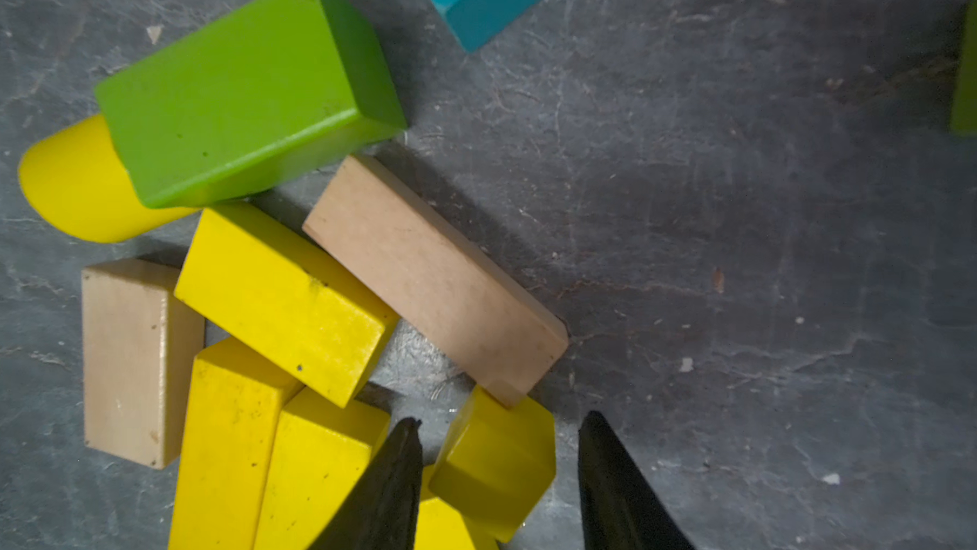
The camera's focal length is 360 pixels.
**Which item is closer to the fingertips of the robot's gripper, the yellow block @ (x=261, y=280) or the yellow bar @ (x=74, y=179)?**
The yellow block.

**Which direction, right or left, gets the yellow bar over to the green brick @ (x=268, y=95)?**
Right.

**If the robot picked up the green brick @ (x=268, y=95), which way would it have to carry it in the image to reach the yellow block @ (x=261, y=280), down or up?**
Down.

